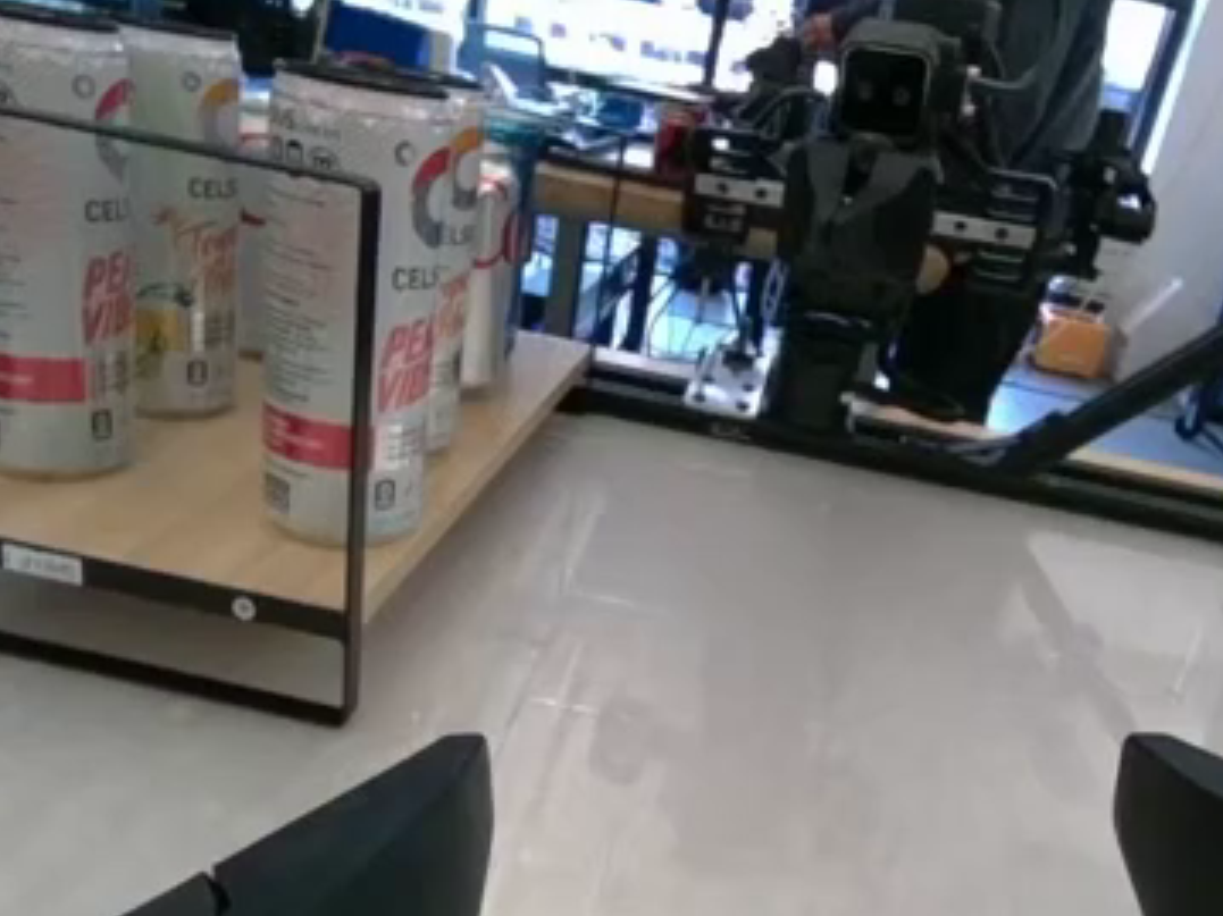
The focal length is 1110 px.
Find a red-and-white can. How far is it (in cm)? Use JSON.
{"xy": [359, 120], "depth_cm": 33.4}
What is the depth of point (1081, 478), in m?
0.745
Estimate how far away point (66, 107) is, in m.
0.352
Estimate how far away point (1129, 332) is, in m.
4.081
